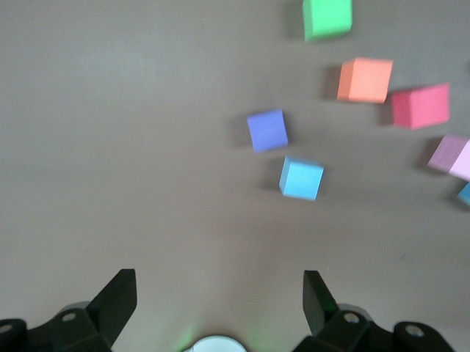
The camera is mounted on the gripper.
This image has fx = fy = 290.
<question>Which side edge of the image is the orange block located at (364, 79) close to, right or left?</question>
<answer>Right</answer>
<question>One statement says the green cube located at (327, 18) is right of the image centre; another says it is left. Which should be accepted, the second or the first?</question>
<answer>The first</answer>
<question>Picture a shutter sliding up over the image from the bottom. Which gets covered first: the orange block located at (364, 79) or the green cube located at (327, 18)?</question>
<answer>The orange block</answer>
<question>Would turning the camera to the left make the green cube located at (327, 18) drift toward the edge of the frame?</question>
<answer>Yes</answer>
